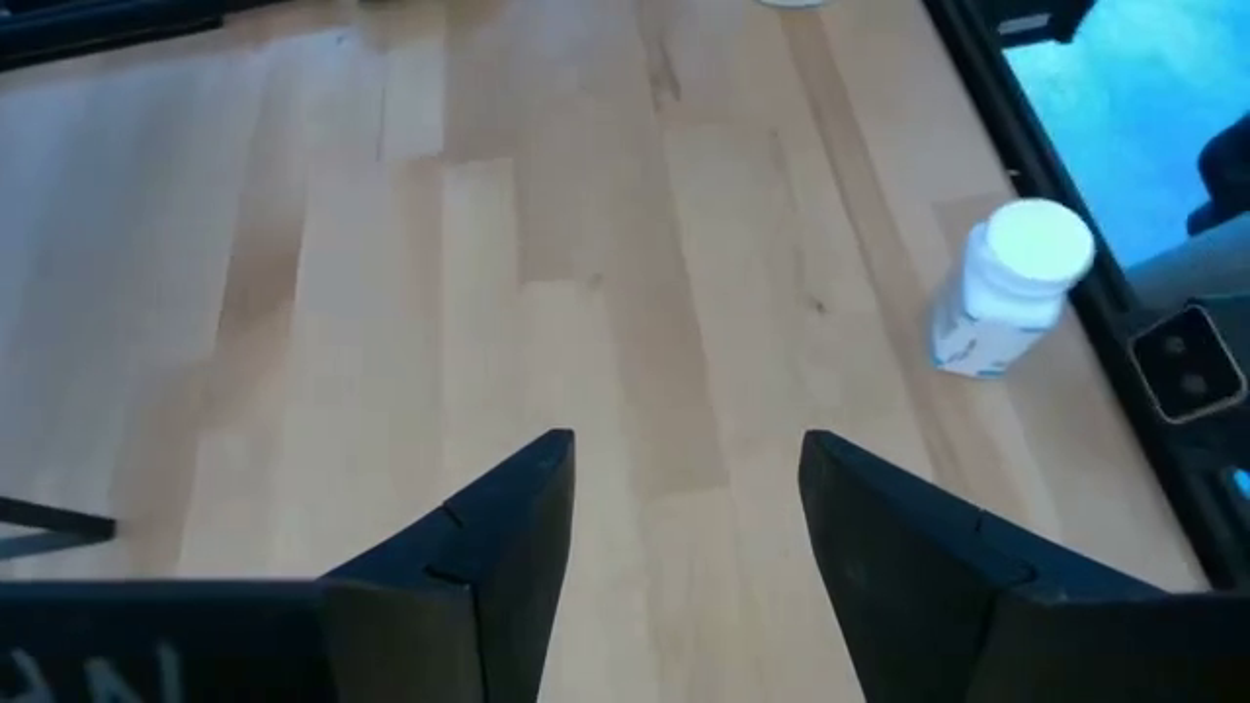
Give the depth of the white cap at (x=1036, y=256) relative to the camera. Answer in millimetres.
247 millimetres.
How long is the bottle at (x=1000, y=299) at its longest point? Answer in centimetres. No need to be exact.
I'd guess 9 centimetres.
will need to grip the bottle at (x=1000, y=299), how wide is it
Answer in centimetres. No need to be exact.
It's about 4 centimetres across.
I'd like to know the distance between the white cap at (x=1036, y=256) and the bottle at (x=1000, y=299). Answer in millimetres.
That's roughly 21 millimetres.
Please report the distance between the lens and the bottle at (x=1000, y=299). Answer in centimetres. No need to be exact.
I'd say 26 centimetres.
